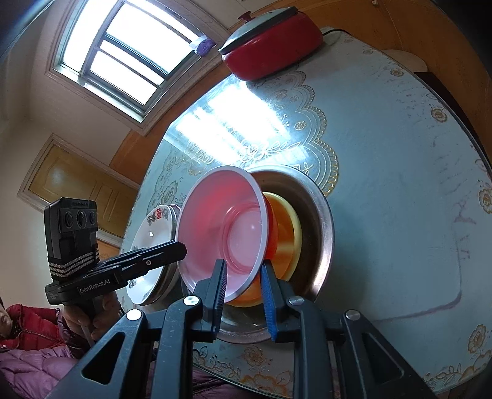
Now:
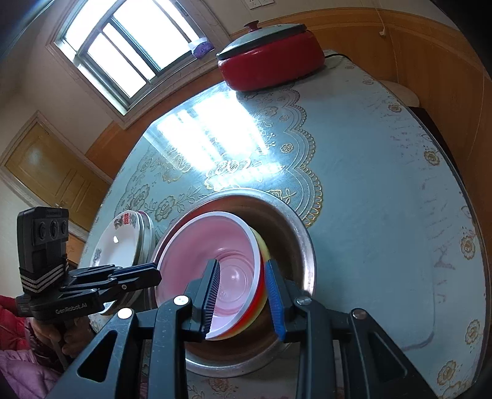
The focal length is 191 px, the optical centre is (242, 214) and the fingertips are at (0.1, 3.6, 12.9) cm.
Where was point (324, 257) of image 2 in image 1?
[345, 222]
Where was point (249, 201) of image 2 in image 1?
[268, 176]
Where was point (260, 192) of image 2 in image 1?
[279, 166]
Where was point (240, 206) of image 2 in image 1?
[261, 181]
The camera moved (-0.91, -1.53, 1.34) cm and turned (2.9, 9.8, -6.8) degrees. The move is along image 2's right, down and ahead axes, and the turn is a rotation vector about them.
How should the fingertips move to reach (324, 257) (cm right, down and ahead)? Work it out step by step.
Match in image 1: (345, 222)
Lens distortion: too large to triangulate
Depth ≈ 16.7 cm
Right of the camera ≈ 7.9 cm
Down from the camera ≈ 4.1 cm
From the fingertips = (right, down, depth) - fingertips = (7.9, 4.1, 16.7) - (0.1, 3.6, 12.9) = (7.8, 0.5, 3.8) cm
Would closing now pinch that exact spot? no
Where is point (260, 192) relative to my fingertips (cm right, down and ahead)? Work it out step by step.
Match in image 1: (279, 166)
Lens distortion: too large to triangulate
Depth ≈ 16.9 cm
Right of the camera = (x - centre x) × depth / focal length = (260 - 242) × 16.9 / 191 = 1.6 cm
Down from the camera = (y - centre y) × depth / focal length = (192 - 214) × 16.9 / 191 = -1.9 cm
From the fingertips = (right, down, depth) - fingertips = (1.6, -1.9, 16.9) - (0.1, 3.6, 12.9) = (1.5, -5.5, 4.0) cm
Would closing now pinch that exact spot? no
